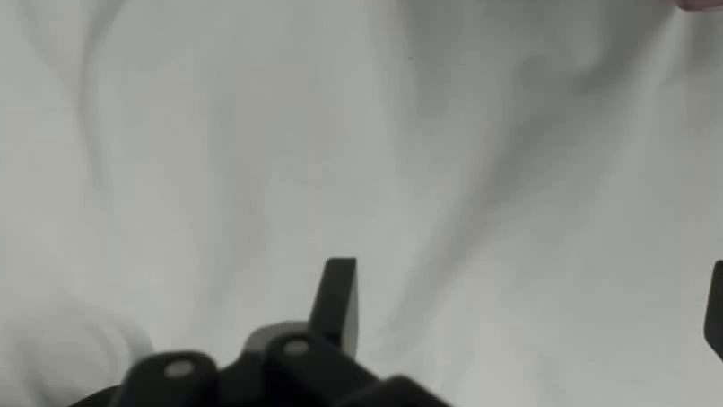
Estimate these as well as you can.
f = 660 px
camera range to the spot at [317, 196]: 265 mm
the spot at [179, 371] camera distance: 109 mm
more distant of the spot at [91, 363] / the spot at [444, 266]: the spot at [91, 363]
